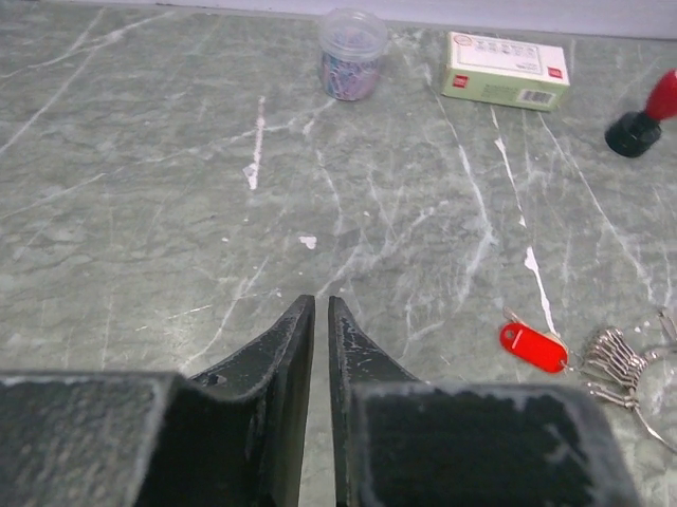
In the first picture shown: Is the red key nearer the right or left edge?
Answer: right
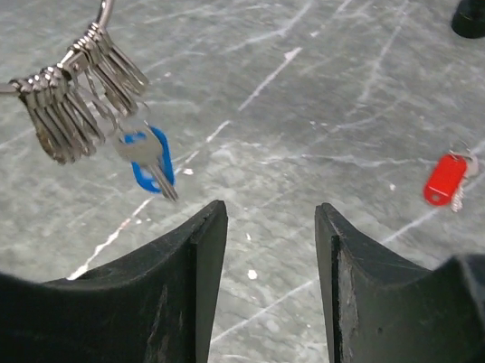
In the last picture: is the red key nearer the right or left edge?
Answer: right
